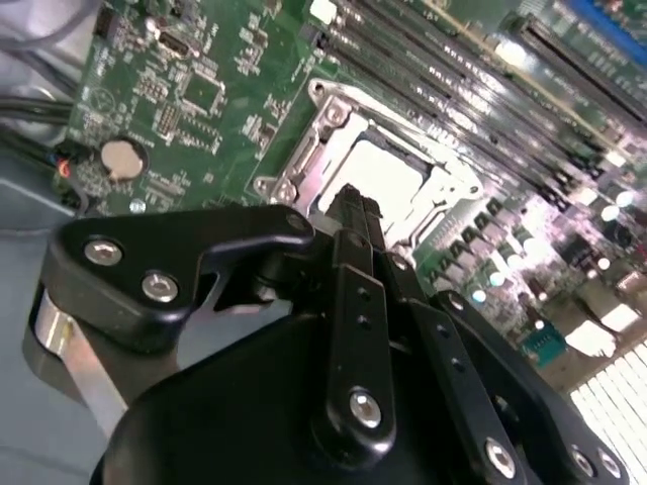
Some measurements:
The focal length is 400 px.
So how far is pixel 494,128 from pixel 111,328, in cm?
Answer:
18.2
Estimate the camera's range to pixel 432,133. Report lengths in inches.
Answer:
7.5
